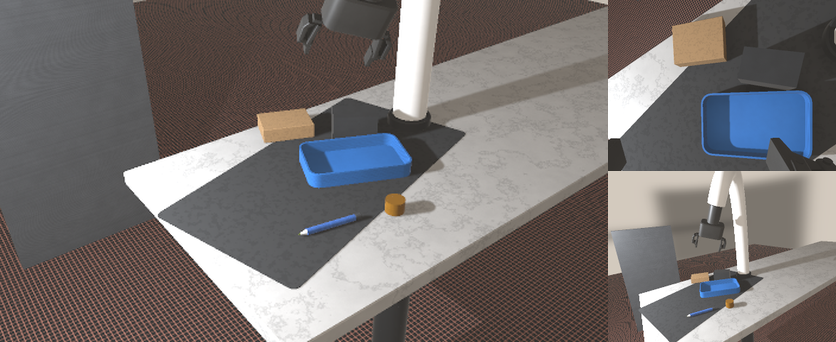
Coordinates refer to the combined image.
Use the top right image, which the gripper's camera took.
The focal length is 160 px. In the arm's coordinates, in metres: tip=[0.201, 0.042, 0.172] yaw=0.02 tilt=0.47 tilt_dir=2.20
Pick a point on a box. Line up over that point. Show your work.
Box: at (699, 42)
Going straight down, the gripper lands at: (734, 118)
Error right in the picture: about -0.063 m
Error up in the picture: about 0.145 m
Picture right, in the arm's axes = (cos(yaw), sin(yaw)) = (cos(0.02), sin(0.02)) = (1.000, 0.020)
Picture up, in the arm's axes = (-sin(yaw), cos(yaw)) = (-0.020, 1.000)
Move = error right * picture right + error up * picture up = -0.063 * (1.000, 0.020) + 0.145 * (-0.020, 1.000) = (-0.066, 0.144) m
Target = tip + move = (0.201, 0.042) + (-0.066, 0.144) = (0.135, 0.186) m
Length of the move = sqrt((-0.066)^2 + 0.144^2) = 0.158 m
Lined up already (within 0.02 m)? 0.158 >= 0.02, so no
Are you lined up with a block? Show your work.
Block: at (770, 67)
Going straight down, the gripper lands at: (734, 118)
Error right in the picture: about 0.062 m
Error up in the picture: about 0.085 m
Picture right, in the arm's axes = (cos(yaw), sin(yaw)) = (cos(0.02), sin(0.02)) = (1.000, 0.020)
Picture up, in the arm's axes = (-sin(yaw), cos(yaw)) = (-0.020, 1.000)
Move = error right * picture right + error up * picture up = 0.062 * (1.000, 0.020) + 0.085 * (-0.020, 1.000) = (0.060, 0.086) m
Target = tip + move = (0.201, 0.042) + (0.060, 0.086) = (0.261, 0.128) m
Length of the move = sqrt(0.060^2 + 0.086^2) = 0.105 m
Lined up (within 0.02 m)? 0.105 >= 0.02, so no
